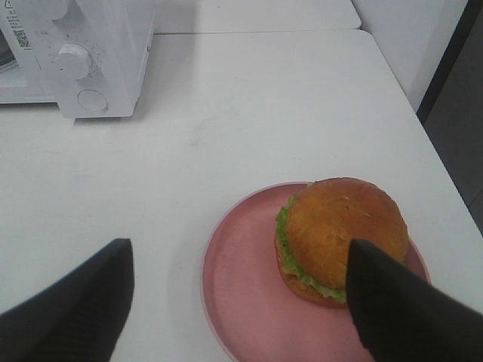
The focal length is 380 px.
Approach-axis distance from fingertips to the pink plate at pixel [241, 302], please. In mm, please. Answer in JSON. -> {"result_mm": 183}
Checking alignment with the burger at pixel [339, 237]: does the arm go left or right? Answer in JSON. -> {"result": "right"}
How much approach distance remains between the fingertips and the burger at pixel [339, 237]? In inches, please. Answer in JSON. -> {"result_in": 5.9}
